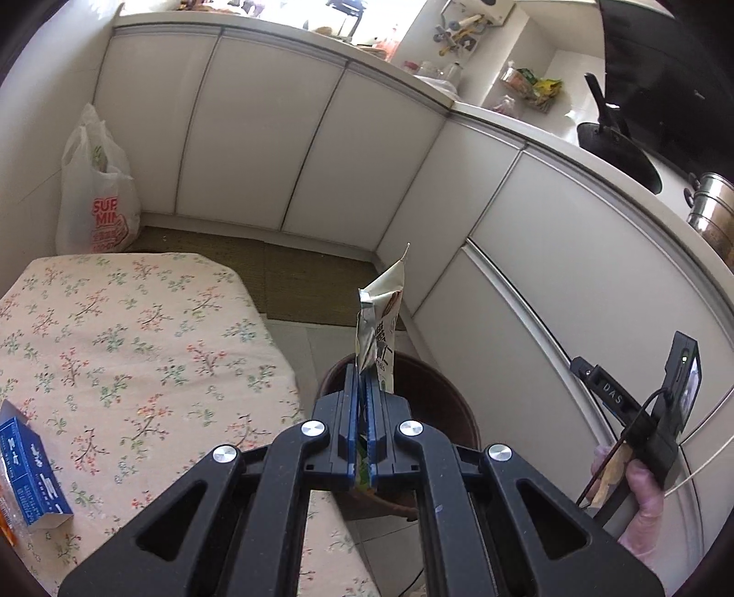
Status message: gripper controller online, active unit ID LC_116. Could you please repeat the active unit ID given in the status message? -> The active unit ID is LC_116.
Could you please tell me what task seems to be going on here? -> Throwing away a wrapper
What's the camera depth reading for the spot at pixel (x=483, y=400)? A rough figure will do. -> 633mm
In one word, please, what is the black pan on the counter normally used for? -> Cooking
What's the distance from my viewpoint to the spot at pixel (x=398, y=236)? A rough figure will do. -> 1048mm
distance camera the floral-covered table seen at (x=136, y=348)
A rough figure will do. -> 286mm
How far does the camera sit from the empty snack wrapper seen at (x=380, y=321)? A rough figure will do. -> 115mm
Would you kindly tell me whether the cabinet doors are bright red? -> No, they aren't
